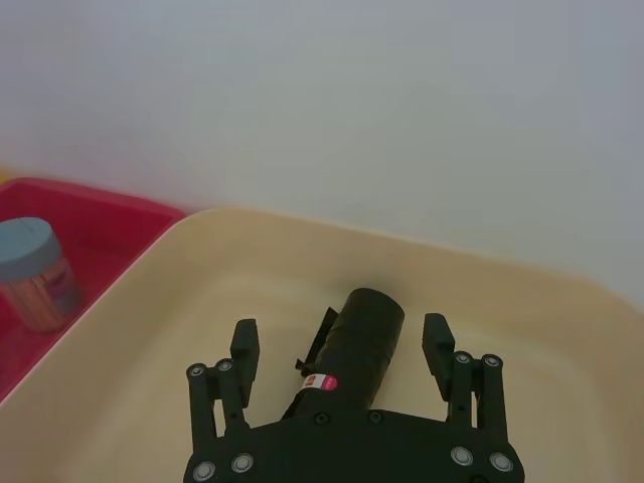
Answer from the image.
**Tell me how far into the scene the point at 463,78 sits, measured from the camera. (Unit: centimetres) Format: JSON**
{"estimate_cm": 24.4}

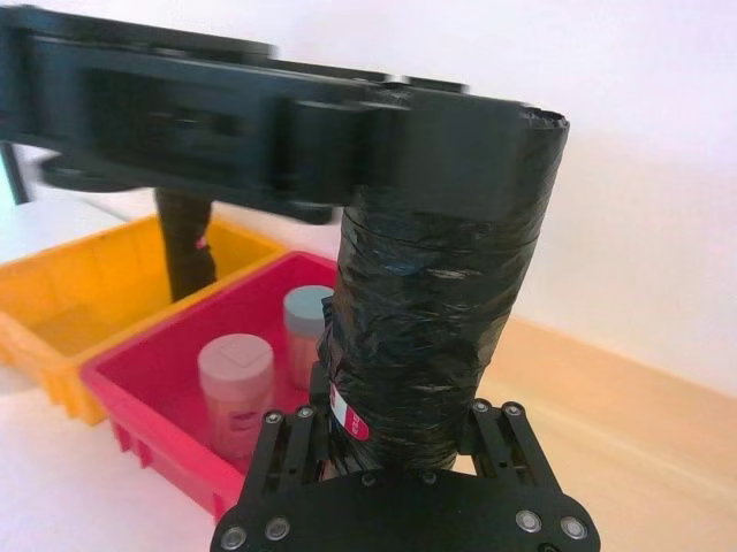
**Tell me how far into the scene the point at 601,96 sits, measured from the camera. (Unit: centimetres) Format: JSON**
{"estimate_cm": 31.1}

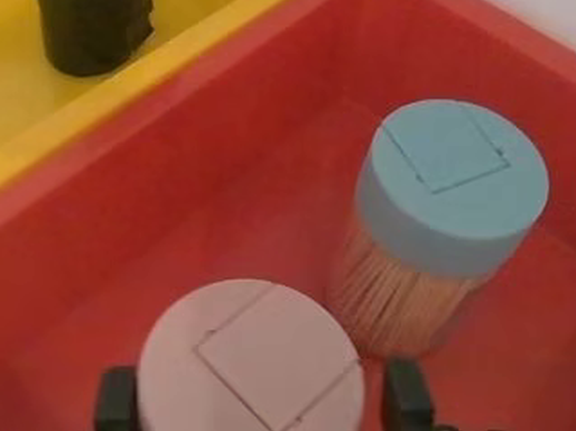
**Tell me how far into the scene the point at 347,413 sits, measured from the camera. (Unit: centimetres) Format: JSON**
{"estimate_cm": 15.4}

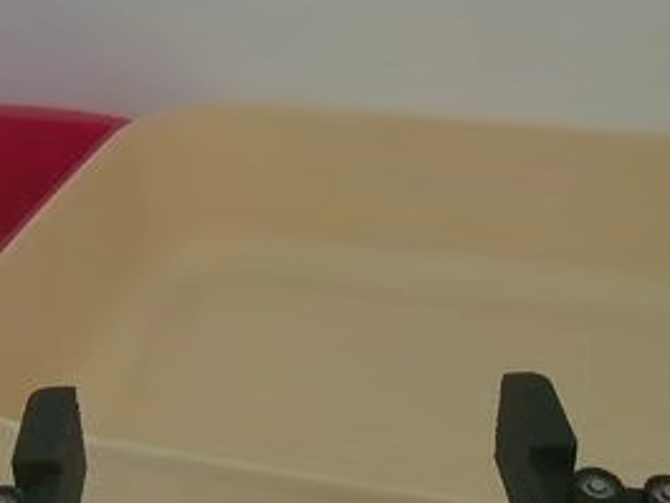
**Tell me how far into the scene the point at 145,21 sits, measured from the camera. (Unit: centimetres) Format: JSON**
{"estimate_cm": 46.7}

